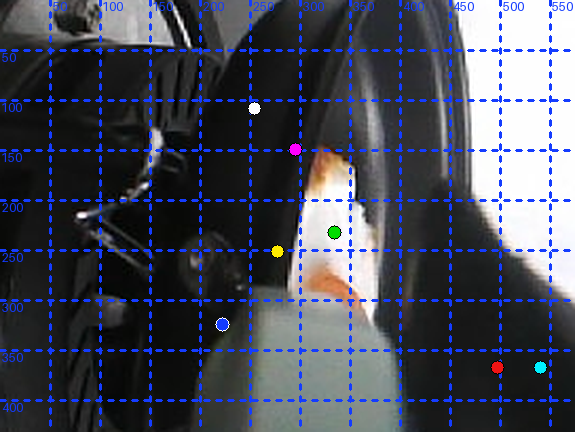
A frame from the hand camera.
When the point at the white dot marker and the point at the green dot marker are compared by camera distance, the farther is the point at the green dot marker.
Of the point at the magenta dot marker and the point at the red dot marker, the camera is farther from the point at the magenta dot marker.
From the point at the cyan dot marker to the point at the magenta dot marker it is 3.2 inches.
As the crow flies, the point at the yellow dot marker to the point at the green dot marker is 3.1 inches.
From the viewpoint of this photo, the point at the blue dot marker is 6.4 inches away.
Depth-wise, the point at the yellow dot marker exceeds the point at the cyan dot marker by 2.7 inches.
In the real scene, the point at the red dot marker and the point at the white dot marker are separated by 3.3 inches, point to point.
